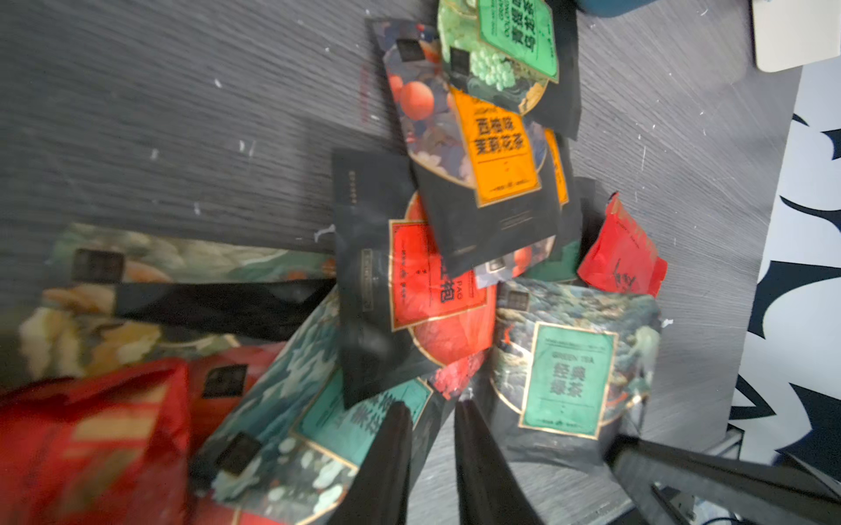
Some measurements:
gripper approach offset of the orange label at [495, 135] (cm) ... 6.2
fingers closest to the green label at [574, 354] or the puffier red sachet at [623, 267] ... green label
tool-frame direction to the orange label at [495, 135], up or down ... up
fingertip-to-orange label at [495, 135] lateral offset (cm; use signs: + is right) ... 2.8
